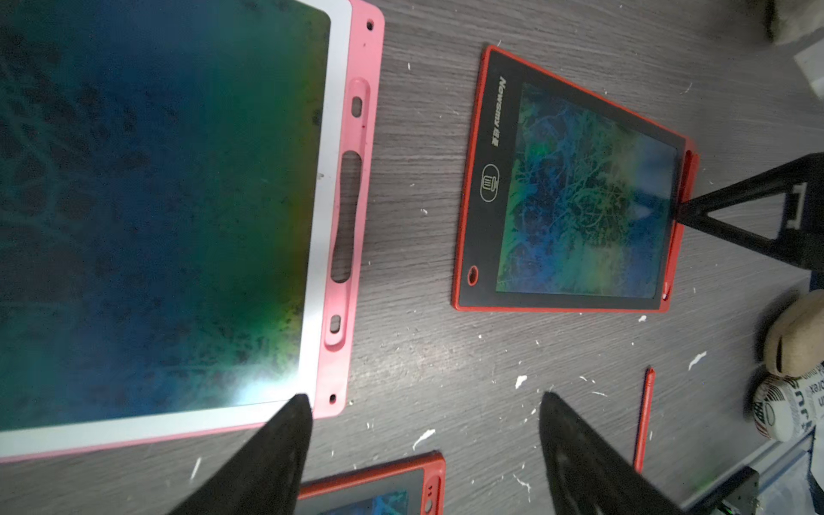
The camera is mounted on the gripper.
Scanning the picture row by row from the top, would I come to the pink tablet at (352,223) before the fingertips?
yes
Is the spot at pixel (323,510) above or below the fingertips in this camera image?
below
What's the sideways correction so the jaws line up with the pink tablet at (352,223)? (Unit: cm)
3.2 left
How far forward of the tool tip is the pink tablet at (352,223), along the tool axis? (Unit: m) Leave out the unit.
0.072
